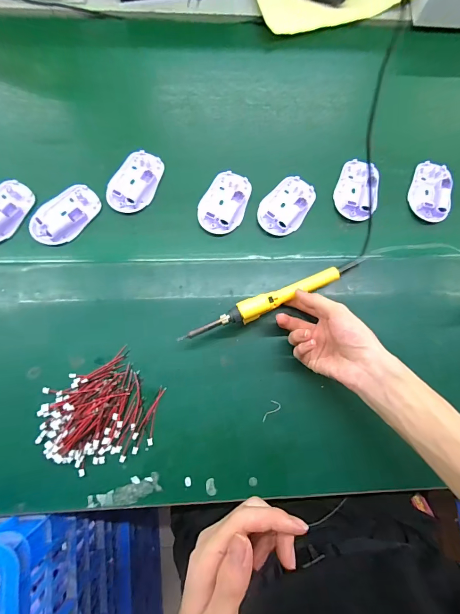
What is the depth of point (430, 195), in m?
0.469
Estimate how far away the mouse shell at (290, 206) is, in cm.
46.3
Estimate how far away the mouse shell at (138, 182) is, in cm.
45.4
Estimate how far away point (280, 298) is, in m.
0.392
